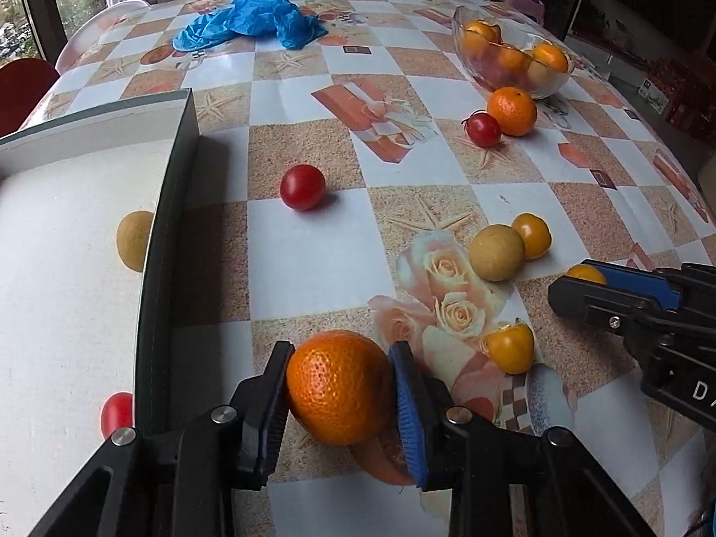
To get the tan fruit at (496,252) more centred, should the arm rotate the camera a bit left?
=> No.
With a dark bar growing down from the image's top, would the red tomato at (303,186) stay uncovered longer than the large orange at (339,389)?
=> No.
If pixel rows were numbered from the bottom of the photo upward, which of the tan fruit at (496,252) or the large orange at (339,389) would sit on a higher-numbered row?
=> The tan fruit.
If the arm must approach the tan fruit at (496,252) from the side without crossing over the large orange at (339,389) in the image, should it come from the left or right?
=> Right.
